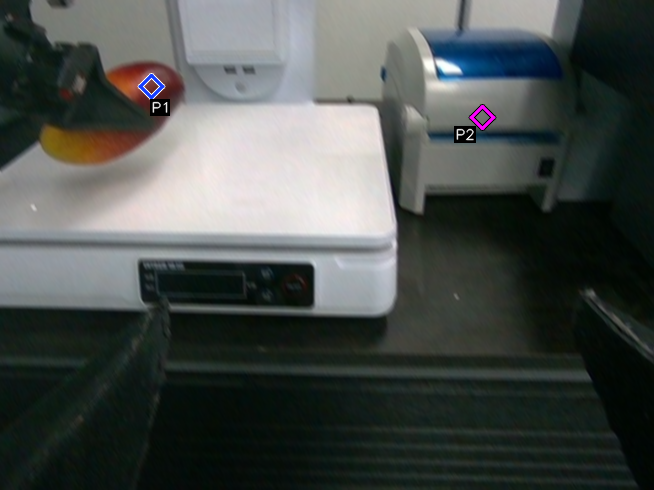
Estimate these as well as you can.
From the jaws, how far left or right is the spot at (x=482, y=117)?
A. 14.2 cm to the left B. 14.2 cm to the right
B
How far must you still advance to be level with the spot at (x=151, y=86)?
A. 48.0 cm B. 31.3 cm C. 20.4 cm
B
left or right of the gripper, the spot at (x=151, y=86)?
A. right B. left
B
